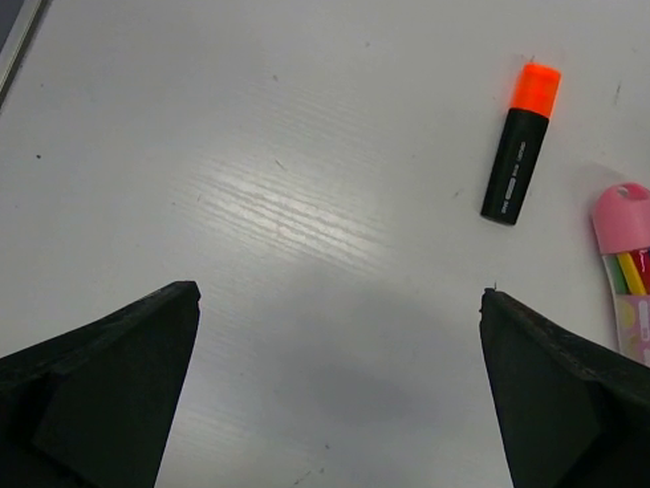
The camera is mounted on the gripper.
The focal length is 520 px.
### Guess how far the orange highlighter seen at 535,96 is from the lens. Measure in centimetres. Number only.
33.3

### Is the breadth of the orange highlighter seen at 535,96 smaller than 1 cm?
No

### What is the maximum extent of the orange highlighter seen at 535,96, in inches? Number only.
4.1

